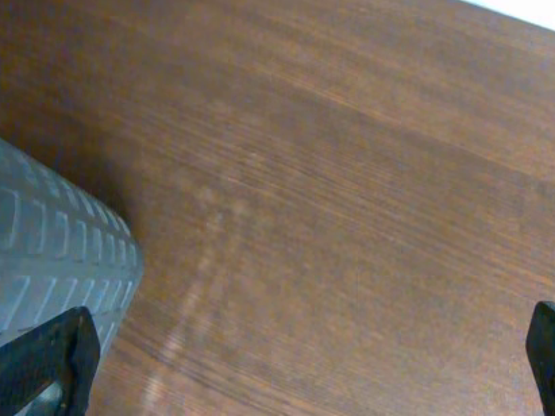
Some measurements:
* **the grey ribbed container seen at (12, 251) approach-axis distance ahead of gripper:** 81 mm
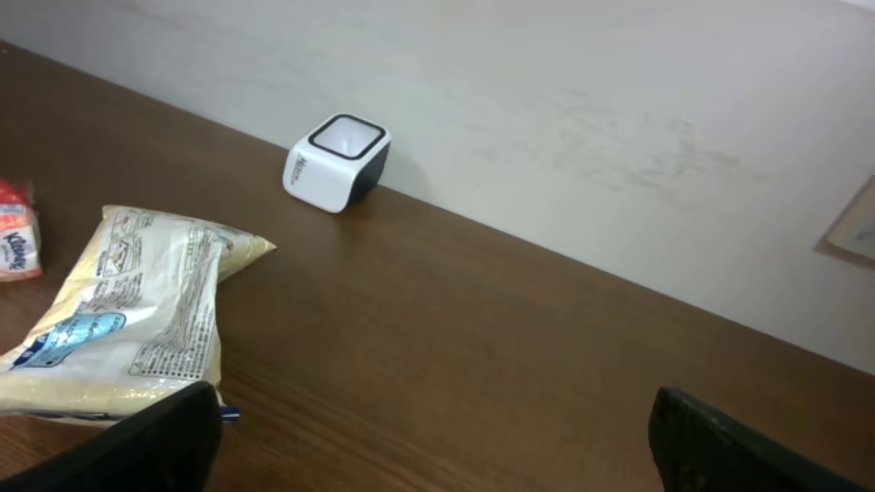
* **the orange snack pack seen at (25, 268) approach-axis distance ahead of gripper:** 203 mm
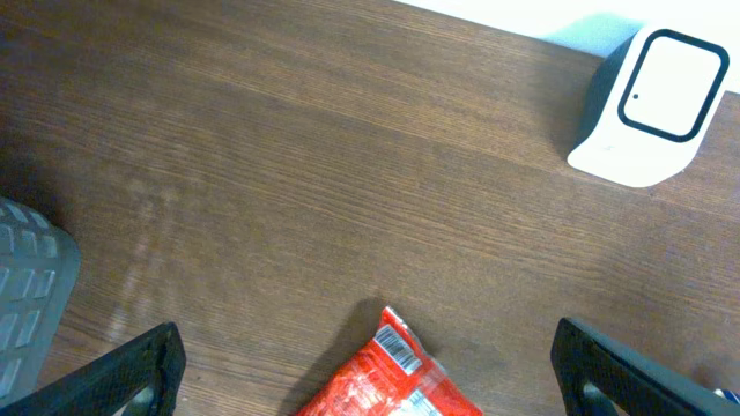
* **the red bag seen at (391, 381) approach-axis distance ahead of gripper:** 136 mm
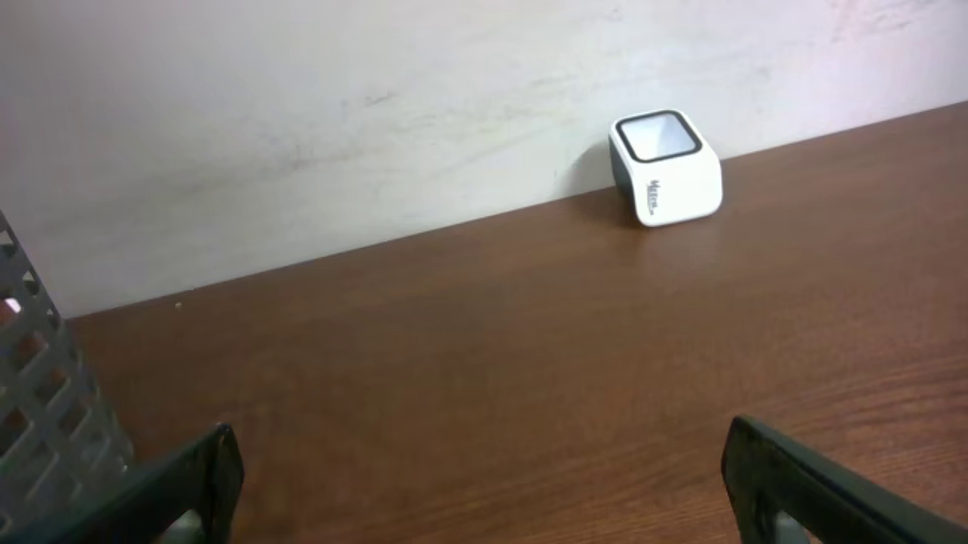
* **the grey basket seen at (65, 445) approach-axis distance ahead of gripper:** 115 mm
